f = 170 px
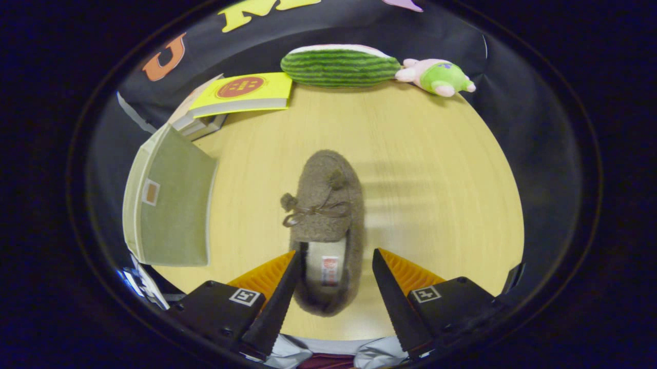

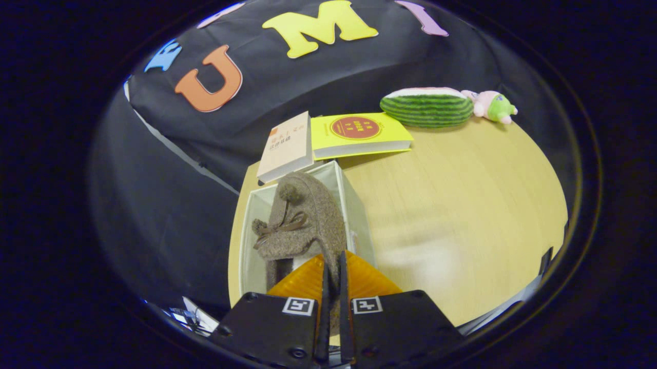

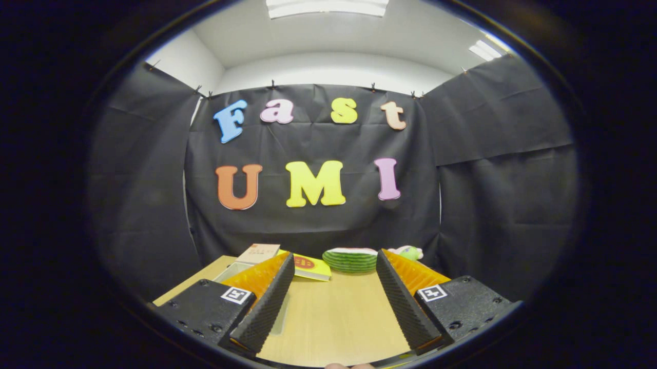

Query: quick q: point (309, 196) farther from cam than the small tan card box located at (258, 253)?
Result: Yes.
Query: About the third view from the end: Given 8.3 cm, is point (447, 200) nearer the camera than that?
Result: No.
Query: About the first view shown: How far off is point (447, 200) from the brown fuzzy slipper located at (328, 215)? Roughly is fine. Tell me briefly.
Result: Best guess: 18 cm.
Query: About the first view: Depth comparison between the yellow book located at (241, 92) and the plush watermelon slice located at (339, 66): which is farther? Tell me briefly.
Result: the yellow book
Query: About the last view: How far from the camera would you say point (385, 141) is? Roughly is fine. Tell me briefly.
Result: Roughly 101 cm.
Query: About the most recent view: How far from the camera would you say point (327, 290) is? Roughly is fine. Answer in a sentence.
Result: The camera is 54 cm from point (327, 290).
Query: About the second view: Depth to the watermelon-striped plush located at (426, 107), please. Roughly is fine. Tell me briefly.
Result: Looks like 34 cm.
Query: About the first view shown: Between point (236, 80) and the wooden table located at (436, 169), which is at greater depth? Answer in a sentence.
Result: Point (236, 80) is more distant.
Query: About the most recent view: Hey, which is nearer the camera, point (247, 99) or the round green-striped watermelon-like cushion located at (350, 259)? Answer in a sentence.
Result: The round green-striped watermelon-like cushion located at (350, 259) is closest.
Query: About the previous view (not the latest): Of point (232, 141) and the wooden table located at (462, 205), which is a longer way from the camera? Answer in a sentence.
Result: That would be point (232, 141).
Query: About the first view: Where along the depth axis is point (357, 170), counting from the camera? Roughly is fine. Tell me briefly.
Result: Roughly 24 cm.
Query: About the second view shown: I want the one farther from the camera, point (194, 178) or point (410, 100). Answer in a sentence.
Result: It would be point (194, 178).
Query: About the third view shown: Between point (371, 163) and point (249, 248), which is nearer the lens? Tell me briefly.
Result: Closer: point (249, 248)
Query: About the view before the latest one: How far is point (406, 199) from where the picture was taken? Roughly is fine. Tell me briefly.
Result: About 33 cm from the camera.
